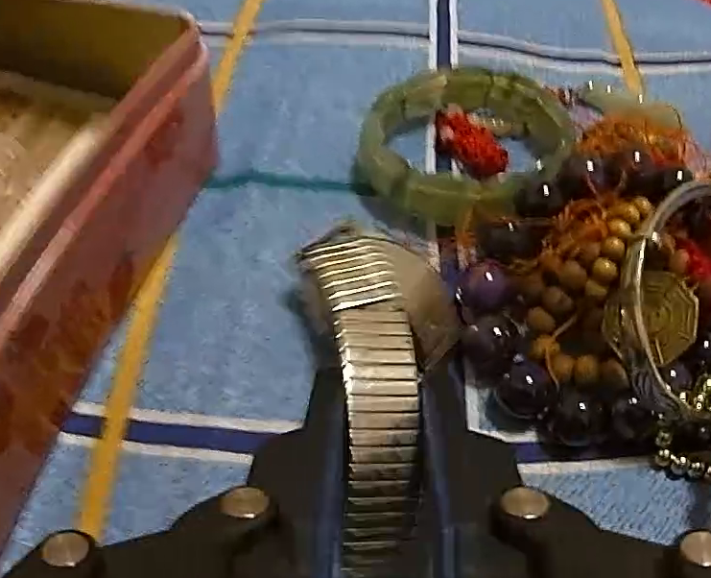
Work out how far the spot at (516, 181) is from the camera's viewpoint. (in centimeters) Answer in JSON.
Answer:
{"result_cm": 15.1}
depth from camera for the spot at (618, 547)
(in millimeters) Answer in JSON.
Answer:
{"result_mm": 71}
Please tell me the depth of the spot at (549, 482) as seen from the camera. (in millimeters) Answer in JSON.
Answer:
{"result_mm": 125}
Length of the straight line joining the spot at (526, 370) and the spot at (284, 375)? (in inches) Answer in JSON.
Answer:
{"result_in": 2.2}
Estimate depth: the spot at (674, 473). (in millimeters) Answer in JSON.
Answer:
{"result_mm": 124}
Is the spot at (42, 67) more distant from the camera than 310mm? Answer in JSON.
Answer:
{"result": false}
